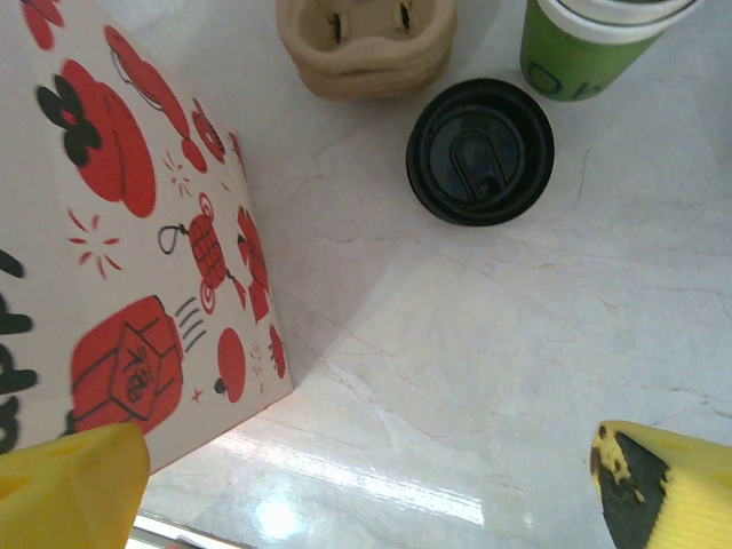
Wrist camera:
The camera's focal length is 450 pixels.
1. Tell me how far it is between the lidless green-and-cream cup at column 589, row 39 and the loose black lid at column 479, row 151.
[A] 4 centimeters [B] 3 centimeters [C] 6 centimeters [D] 9 centimeters
D
2. If you measured straight from point column 39, row 410 to point column 342, row 342 with a ruler, what would you get?
[A] 7 centimeters [B] 13 centimeters [C] 41 centimeters [D] 23 centimeters
D
3. what depth is point column 39, row 410 at
[A] 6 centimeters [B] 19 centimeters [C] 32 centimeters [D] 11 centimeters
D
4. Of the bag at column 127, row 229 and point column 211, row 198, which is a longer way from the camera?
[A] point column 211, row 198 [B] the bag at column 127, row 229
A
5. Please give distance of the bag at column 127, row 229 from point column 288, row 394.
[A] 43 centimeters [B] 21 centimeters [C] 91 centimeters
B
